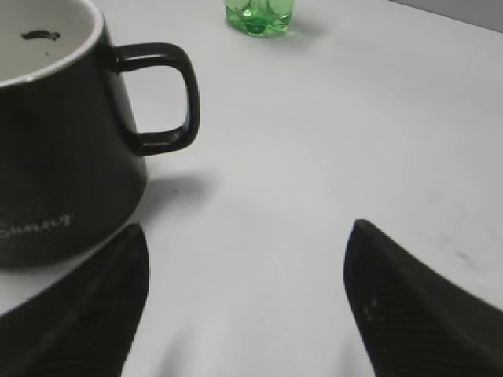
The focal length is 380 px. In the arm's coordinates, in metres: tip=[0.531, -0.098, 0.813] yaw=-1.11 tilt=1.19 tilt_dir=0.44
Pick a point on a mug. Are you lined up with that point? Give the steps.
Mug: at (55, 157)
Going straight down, the gripper lands at: (240, 326)
Offset right in the picture ≈ -0.067 m
Offset up in the picture ≈ 0.032 m
Picture right, in the arm's axes = (cos(yaw), sin(yaw)) = (cos(-1.11), sin(-1.11)) = (0.445, -0.896)
Picture up, in the arm's axes = (-sin(yaw), cos(yaw)) = (0.896, 0.445)
Move = offset right × picture right + offset up × picture up = -0.067 × (0.445, -0.896) + 0.032 × (0.896, 0.445) = (-0.001, 0.074) m
Target = tip + move = (0.531, -0.098) + (-0.001, 0.074) = (0.530, -0.024) m
Distance to move = √((-0.001)² + 0.074²) = 0.074 m
Lined up (within 0.02 m)? 0.074 ≥ 0.02, so no
